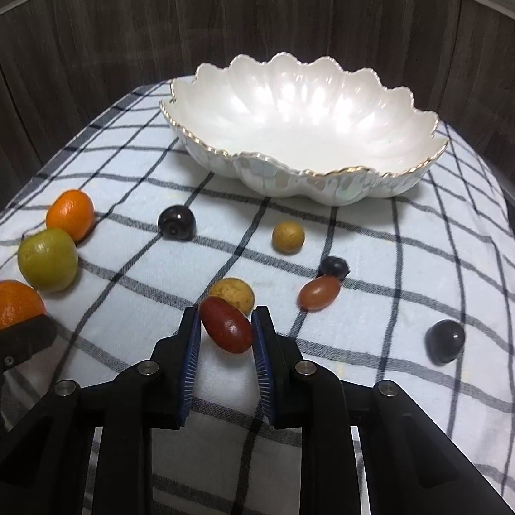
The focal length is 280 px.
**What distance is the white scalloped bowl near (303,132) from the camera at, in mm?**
299 mm

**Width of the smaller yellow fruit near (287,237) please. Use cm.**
2.3 cm

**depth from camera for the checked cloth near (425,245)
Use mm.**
191 mm

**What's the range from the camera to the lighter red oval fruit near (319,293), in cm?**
16.0 cm

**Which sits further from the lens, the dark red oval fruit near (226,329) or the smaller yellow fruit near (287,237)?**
the smaller yellow fruit

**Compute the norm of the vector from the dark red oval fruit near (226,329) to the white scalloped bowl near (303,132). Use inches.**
10.4 in

